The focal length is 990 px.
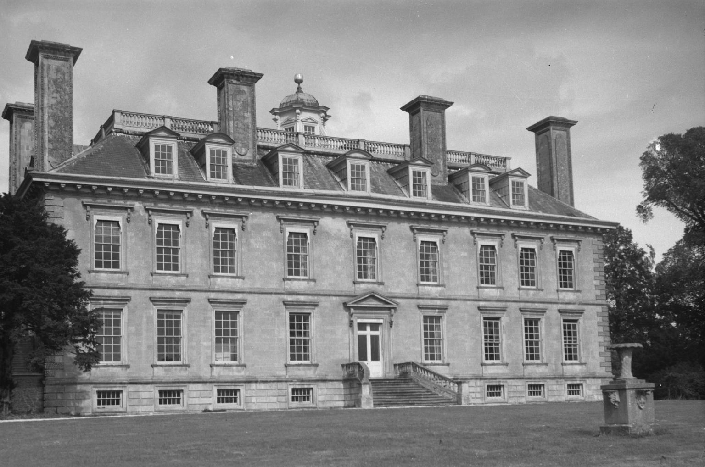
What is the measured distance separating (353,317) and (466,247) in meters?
6.14

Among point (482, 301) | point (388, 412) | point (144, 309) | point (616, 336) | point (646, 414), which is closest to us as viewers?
point (646, 414)

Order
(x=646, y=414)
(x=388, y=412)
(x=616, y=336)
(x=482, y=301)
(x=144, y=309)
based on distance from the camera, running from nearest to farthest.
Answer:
(x=646, y=414), (x=388, y=412), (x=144, y=309), (x=482, y=301), (x=616, y=336)

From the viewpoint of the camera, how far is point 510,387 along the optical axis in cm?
4178

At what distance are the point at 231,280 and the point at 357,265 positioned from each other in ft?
17.6

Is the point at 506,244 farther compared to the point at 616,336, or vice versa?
the point at 616,336

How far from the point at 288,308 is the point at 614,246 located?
3040 centimetres

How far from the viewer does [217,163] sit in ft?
124

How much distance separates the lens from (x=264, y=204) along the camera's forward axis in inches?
1487

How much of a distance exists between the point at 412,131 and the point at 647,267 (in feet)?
78.6

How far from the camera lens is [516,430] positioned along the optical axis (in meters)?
21.1

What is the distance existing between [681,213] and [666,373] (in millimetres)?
8499

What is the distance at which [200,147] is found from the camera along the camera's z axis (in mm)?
37812

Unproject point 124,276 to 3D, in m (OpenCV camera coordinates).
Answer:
(-8.07, 1.54, 35.16)

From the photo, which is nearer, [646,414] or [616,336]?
[646,414]

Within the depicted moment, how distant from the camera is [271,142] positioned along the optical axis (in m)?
41.2

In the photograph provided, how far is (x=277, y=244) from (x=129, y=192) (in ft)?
19.9

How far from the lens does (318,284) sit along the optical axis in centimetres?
3866

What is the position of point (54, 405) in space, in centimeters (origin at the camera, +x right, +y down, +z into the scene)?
(-989, 571, 3300)

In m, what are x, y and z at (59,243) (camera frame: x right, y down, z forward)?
(-9.38, 0.32, 31.78)

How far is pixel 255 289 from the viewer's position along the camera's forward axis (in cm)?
3738

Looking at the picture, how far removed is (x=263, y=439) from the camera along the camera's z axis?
64.7ft
